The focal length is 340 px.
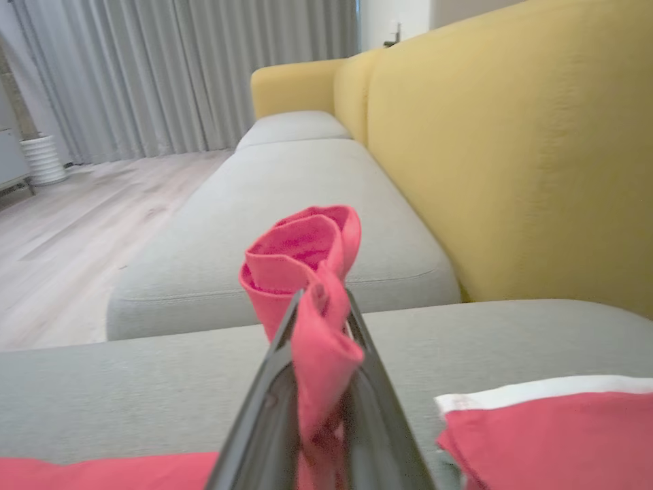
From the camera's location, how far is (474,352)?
0.291 metres

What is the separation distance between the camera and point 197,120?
3.268m

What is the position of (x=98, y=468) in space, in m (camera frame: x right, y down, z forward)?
(-0.138, 0.135, 0.185)

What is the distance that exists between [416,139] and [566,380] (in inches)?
26.71

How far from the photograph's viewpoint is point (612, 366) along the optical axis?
0.890ft

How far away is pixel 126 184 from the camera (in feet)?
8.093

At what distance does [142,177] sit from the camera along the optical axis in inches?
101.93

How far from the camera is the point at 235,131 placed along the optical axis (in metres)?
3.333

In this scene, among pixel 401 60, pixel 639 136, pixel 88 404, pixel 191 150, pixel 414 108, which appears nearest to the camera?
pixel 88 404

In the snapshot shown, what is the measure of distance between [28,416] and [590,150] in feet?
1.988

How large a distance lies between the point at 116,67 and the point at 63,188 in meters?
1.269

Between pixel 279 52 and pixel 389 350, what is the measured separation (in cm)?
337.0

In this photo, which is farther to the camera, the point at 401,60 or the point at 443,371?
the point at 401,60

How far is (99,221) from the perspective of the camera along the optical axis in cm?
176.8

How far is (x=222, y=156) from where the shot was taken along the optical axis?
3.021 meters

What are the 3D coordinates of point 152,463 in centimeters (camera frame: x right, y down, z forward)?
(-10.7, 13.4, 19.0)

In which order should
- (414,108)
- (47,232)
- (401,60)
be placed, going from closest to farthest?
1. (414,108)
2. (401,60)
3. (47,232)

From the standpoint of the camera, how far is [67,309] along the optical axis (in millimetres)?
1046

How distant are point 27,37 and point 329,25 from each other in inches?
103.67

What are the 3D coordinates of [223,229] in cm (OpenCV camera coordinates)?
(-18.4, -2.7, 59.7)

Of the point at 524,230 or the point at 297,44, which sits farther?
the point at 297,44

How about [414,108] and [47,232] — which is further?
[47,232]

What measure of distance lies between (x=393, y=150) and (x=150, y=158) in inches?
120.33
